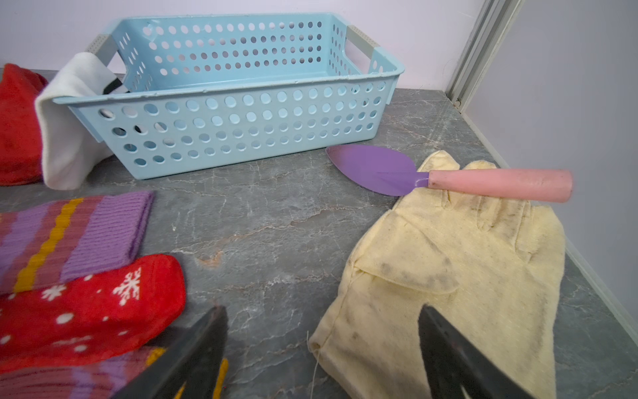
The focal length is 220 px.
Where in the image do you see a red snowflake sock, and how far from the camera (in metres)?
(85, 310), 0.143 metres

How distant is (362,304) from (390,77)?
194 mm

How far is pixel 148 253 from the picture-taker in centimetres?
17.7

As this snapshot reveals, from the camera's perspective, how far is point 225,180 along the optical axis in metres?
0.230

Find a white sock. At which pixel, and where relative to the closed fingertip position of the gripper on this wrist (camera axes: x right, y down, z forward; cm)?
[69, 121], offset (-19.2, -10.2, 7.5)

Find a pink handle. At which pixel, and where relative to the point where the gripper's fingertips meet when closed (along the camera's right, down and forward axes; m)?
(483, 183), offset (0.146, -0.059, 0.106)

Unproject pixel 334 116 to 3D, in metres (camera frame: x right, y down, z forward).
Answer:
(0.015, -0.077, 0.239)

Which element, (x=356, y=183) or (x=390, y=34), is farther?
(x=390, y=34)

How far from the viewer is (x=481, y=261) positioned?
17.4cm

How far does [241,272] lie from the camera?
0.171 metres

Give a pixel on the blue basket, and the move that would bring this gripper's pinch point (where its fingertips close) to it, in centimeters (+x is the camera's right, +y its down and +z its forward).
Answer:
(225, 121), offset (-8.7, -11.2, 10.6)

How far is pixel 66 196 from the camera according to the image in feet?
0.673

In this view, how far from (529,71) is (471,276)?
0.298 meters

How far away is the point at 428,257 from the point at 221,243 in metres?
0.166

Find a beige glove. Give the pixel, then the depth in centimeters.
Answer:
[449,276], 16.4 centimeters

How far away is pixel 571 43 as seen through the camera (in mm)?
253

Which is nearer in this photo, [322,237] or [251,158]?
[322,237]

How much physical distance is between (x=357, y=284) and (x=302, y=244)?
5.4 cm

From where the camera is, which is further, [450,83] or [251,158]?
[450,83]

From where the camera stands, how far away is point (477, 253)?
178 millimetres

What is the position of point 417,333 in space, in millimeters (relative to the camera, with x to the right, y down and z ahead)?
(61, 82, 141)

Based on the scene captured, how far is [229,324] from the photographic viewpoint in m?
0.149
